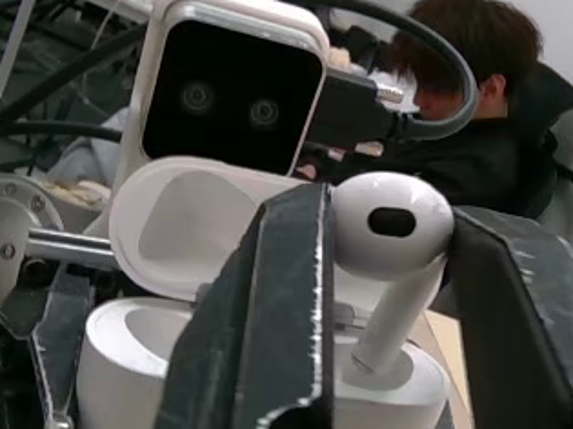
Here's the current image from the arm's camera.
**Of the two, the case located at 124,422 and the spot at pixel 348,140, which one is farther back?**
The spot at pixel 348,140.

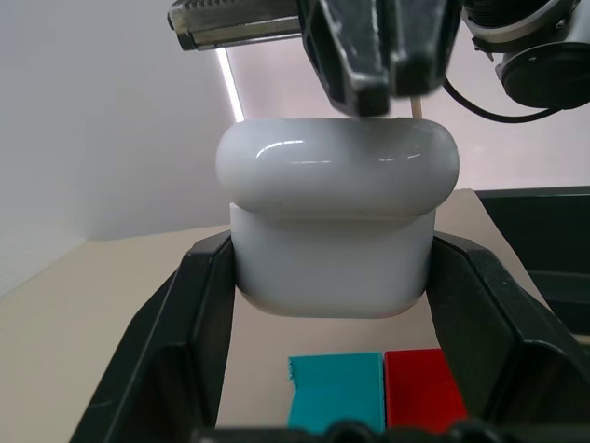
**Of the two, the spot at pixel 334,186 and the spot at pixel 333,362, which one is farther back?**
The spot at pixel 333,362.

